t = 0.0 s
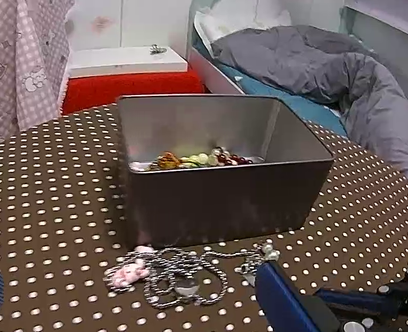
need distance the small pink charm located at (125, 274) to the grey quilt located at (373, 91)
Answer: ~40.4 inches
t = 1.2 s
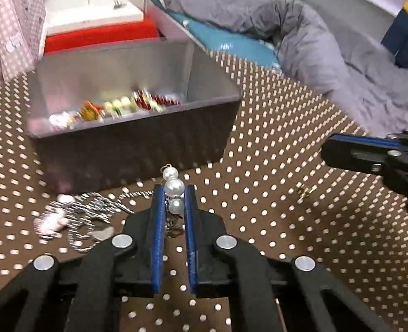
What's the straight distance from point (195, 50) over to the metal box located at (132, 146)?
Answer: ~4.5 inches
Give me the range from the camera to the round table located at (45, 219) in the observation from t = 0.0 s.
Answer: ~8.1 inches
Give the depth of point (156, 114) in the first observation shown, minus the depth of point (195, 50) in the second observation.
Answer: 1.3 inches
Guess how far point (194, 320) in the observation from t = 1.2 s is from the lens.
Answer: ~5.3 inches
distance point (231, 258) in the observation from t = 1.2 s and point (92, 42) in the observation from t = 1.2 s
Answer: ~54.2 inches
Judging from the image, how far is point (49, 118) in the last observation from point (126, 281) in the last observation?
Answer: ~7.2 inches
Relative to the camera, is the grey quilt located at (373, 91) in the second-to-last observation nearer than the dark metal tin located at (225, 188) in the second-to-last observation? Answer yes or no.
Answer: no
